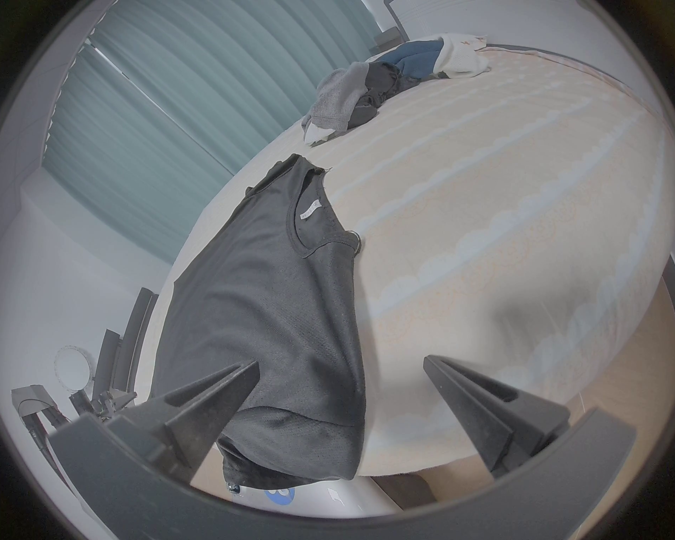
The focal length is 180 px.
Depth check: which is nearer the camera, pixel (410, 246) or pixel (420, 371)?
pixel (420, 371)
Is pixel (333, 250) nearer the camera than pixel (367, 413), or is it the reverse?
pixel (367, 413)
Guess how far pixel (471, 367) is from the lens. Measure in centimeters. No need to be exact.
7
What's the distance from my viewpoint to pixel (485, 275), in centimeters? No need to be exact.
9
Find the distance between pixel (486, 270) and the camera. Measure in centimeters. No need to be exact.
9
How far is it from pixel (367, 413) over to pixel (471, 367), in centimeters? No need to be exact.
6
